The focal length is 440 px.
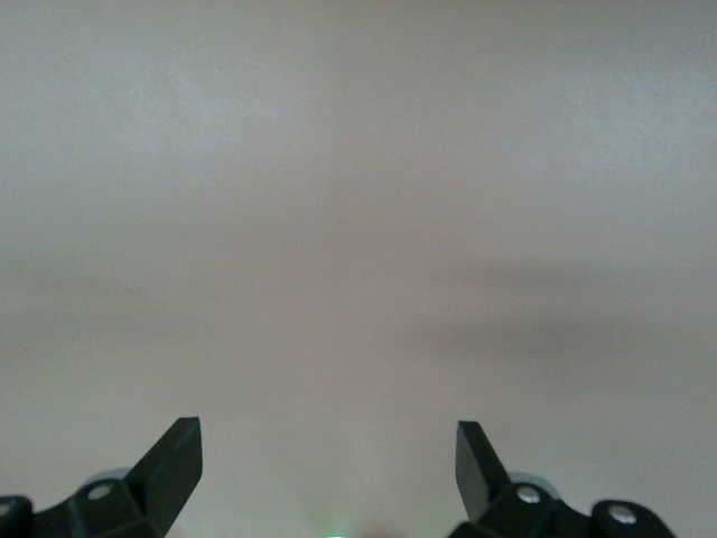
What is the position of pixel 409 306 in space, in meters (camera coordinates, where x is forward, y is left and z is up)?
(0.590, -0.065, -0.049)

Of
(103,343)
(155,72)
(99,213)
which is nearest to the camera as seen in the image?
(155,72)

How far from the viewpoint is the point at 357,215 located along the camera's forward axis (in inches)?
22.16

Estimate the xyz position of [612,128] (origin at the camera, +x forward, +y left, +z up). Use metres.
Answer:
(0.532, -0.311, 0.176)

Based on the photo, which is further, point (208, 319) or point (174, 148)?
point (208, 319)

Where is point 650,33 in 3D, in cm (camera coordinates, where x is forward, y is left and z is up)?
(50.6, -34.1, 28.0)

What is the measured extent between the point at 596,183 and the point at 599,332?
204 mm

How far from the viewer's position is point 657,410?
24.42 inches

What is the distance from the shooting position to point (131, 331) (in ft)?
1.977

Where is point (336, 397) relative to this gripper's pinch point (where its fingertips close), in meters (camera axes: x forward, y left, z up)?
(0.459, 0.025, -0.122)

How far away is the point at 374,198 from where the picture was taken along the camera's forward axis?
1.829 feet

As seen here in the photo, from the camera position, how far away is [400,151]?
1.782 ft

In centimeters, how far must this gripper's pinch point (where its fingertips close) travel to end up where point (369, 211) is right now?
42.1

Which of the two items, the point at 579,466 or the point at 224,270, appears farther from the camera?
the point at 579,466

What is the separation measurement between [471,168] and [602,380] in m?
0.356

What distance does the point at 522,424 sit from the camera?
24.72 inches

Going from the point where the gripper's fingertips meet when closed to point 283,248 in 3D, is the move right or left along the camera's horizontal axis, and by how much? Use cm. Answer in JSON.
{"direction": "left", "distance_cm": 9.1}

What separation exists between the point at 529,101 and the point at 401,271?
26.3cm

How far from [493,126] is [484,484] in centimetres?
50.0

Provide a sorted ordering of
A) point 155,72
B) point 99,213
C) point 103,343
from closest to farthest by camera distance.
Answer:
point 155,72, point 99,213, point 103,343

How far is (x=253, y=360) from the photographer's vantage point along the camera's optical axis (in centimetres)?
61.1

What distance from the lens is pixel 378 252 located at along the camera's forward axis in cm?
57.4

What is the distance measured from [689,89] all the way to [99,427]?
36.05 inches

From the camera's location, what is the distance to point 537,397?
618 mm

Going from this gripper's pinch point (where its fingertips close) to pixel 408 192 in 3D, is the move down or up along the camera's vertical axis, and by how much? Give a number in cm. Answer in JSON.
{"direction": "up", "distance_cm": 16.0}

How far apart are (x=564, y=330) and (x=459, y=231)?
0.203m
